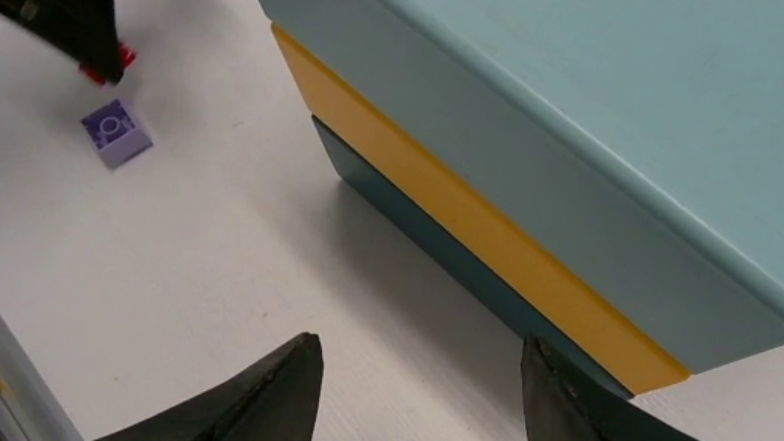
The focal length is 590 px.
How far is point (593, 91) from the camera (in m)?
0.155
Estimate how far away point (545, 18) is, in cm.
16.2
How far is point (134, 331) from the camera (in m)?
0.382
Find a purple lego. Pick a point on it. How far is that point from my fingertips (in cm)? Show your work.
Where the fingertips would meet: at (420, 348), depth: about 14.9 cm
Purple lego: at (119, 139), depth: about 39.8 cm
Ahead = object depth - fingertip depth = 39.8 - 14.9 = 24.9 cm
Right of the fingertips: about -21.6 cm
Down from the fingertips: about -11.4 cm
Distance = sqrt(ahead^2 + right^2 + down^2) = sqrt(24.9^2 + (-21.6)^2 + (-11.4)^2) = 34.9 cm
